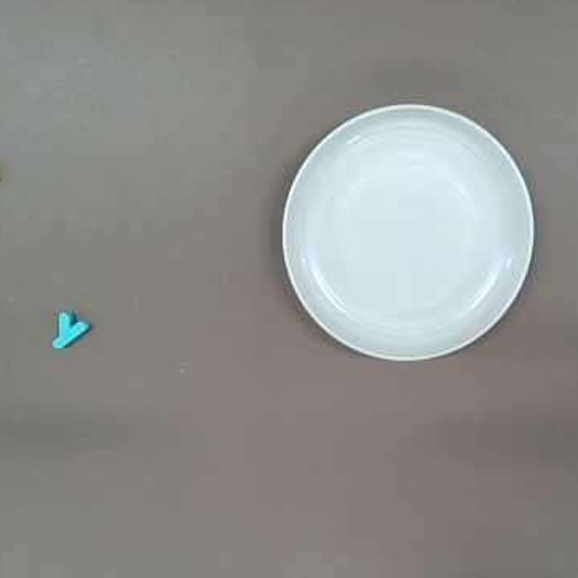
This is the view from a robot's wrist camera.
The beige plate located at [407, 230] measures twenty centimetres across.
